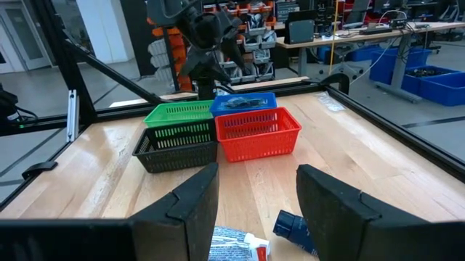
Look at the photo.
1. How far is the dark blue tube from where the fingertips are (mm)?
That's about 184 mm.
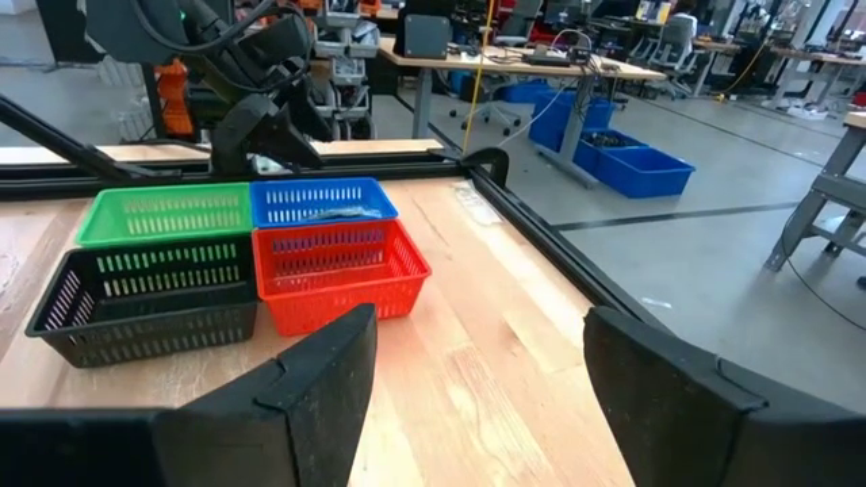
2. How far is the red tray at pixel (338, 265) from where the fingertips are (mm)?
That's about 387 mm.
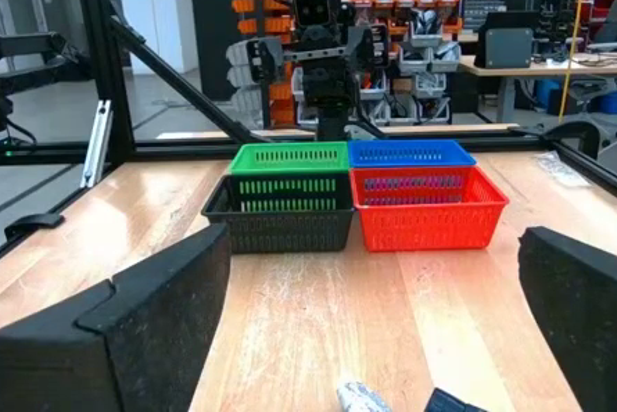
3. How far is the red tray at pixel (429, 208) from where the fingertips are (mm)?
That's about 332 mm.
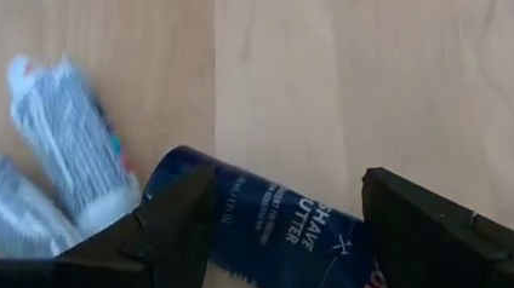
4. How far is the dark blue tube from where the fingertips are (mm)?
That's about 18 mm.
